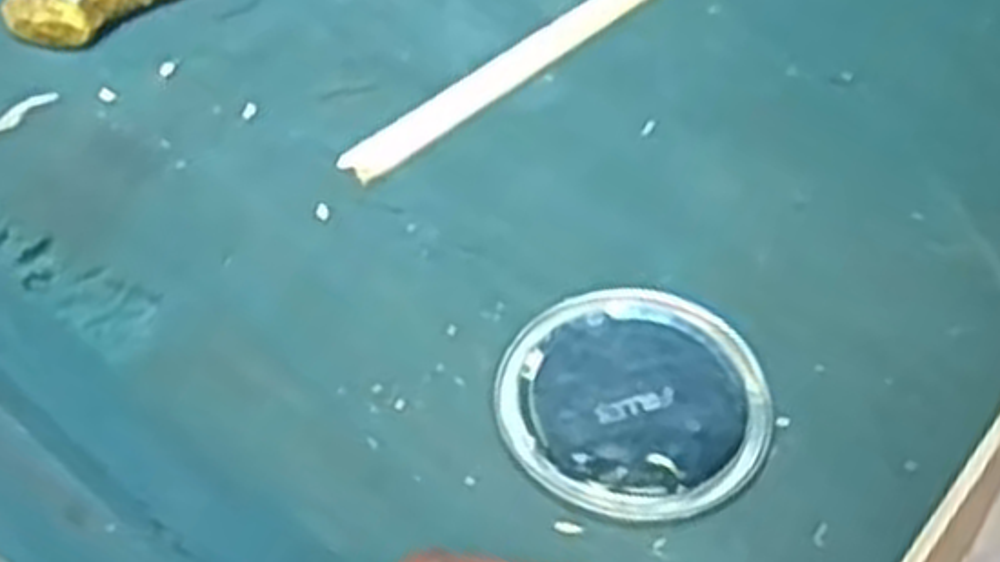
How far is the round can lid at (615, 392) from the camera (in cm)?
50.7
